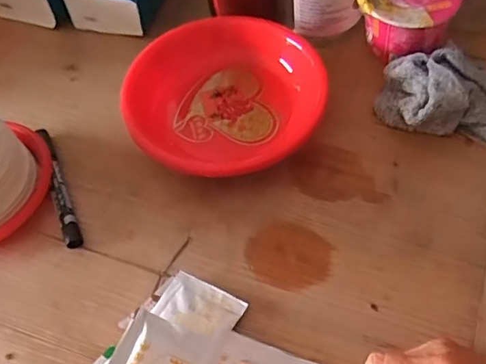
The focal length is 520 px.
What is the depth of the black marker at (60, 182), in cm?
48.2
